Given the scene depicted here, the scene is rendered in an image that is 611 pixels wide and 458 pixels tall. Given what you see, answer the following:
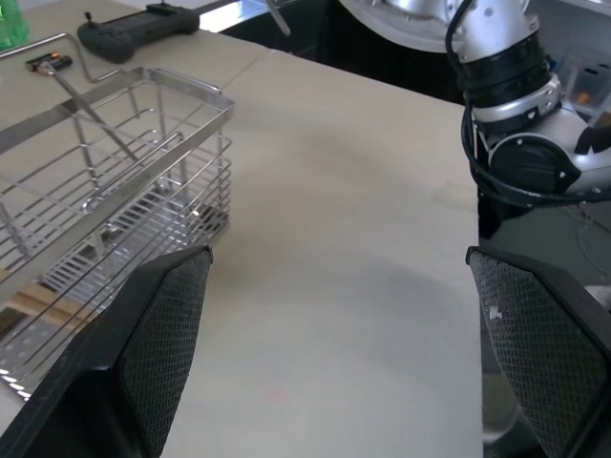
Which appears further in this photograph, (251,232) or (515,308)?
(251,232)

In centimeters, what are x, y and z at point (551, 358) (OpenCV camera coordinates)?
(4.5, 2.4, 6.9)

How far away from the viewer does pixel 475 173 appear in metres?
0.32

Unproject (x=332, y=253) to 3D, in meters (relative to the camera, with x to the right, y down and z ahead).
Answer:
(0.025, 0.024, 0.373)

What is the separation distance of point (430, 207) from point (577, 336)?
15.96 inches

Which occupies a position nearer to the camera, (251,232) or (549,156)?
(549,156)

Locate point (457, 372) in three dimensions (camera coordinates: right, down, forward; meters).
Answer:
(0.122, 0.116, 0.305)

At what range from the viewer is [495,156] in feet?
0.96

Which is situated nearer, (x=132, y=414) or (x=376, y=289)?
(x=132, y=414)

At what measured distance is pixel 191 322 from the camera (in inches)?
3.43

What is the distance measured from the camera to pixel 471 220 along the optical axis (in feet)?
1.47

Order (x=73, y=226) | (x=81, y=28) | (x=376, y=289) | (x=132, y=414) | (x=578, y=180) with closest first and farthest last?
(x=132, y=414)
(x=73, y=226)
(x=578, y=180)
(x=376, y=289)
(x=81, y=28)

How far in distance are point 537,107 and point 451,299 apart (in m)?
0.18

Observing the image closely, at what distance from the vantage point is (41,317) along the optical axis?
22.1 centimetres

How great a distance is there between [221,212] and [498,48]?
0.845 ft

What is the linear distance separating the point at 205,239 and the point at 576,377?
311mm

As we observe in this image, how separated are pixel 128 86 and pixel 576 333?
0.30m

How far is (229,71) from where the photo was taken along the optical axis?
2.026 ft

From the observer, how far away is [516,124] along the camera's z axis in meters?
0.28

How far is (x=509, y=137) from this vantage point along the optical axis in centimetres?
28.4

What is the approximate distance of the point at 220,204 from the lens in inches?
13.22

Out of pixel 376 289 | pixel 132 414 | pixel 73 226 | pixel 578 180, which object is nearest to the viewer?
pixel 132 414
